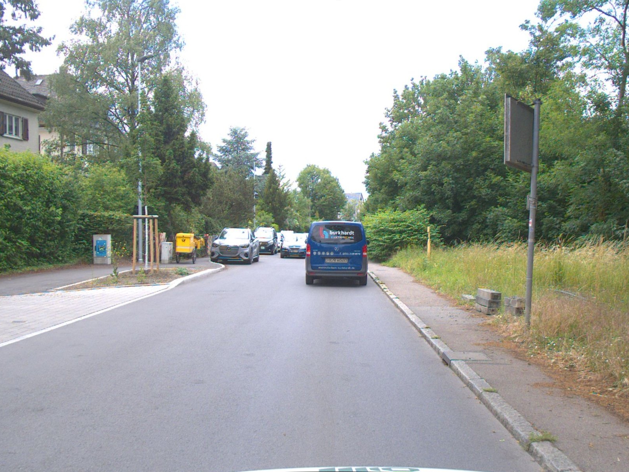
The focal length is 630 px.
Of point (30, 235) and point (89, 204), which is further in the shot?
point (89, 204)

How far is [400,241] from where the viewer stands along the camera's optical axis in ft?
103

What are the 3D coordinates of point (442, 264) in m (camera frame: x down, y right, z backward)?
(0.95, 4.52, -22.27)

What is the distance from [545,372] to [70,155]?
35.6 m

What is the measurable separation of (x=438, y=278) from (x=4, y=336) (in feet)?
38.7

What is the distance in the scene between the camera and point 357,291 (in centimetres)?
1718

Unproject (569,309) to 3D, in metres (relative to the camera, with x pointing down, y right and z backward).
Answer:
(0.97, 3.52, -8.68)

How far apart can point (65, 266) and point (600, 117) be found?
20.6m

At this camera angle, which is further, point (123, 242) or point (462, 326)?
point (123, 242)

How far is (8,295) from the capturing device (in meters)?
14.6

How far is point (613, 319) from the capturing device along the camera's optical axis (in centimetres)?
760

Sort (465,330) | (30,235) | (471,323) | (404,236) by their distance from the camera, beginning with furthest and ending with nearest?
(404,236), (30,235), (471,323), (465,330)

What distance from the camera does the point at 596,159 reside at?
22733mm

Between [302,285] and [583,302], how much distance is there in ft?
36.1

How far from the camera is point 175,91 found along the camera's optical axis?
31.1m

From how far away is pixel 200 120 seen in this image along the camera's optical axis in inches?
1431

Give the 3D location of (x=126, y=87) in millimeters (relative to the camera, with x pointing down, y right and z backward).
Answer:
(-7495, -9982, -34027)

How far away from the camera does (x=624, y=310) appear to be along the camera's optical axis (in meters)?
7.99

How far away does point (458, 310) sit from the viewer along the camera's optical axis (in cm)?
1211

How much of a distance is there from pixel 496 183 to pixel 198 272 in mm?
16588

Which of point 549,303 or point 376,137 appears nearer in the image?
point 549,303

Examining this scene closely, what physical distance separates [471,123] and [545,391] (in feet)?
91.9

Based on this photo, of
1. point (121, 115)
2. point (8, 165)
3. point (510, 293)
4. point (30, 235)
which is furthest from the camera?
point (121, 115)
